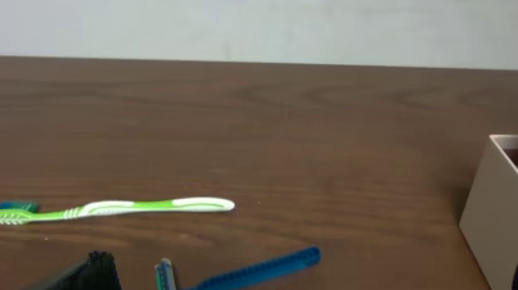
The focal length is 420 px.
Q: How far left or right should I steer the arm to line up with the toothbrush near (13, 212) in cm?
A: The lateral offset of the toothbrush near (13, 212) from the gripper fingertips is 23.4 centimeters to the left.
Q: Could you work out the full three-part move from my fingertips to the blue razor near (230, 281) in cm?
A: To land the fingertips on the blue razor near (230, 281), translate the gripper 5.2 centimeters to the left, 15.4 centimeters down and 14.0 centimeters forward.
